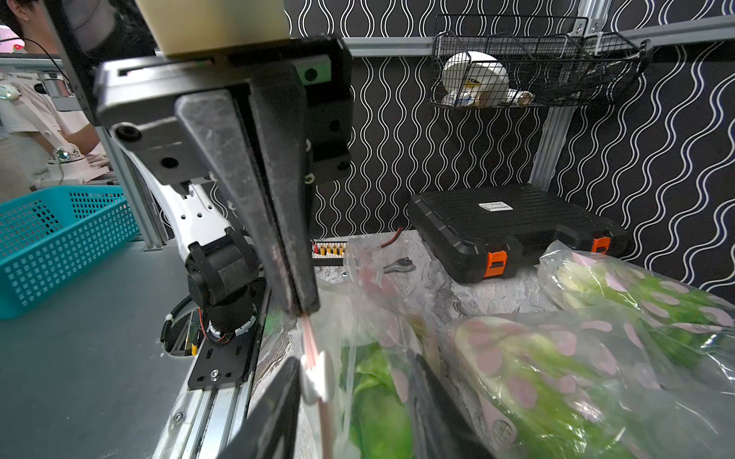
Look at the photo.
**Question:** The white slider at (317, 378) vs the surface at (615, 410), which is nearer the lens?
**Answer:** The white slider at (317, 378), by the look of it.

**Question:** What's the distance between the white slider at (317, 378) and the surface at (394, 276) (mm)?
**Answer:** 443 mm

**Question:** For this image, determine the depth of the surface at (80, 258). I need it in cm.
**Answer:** I'd say 52.6 cm.

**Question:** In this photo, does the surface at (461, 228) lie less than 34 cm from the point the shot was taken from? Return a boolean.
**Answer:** false

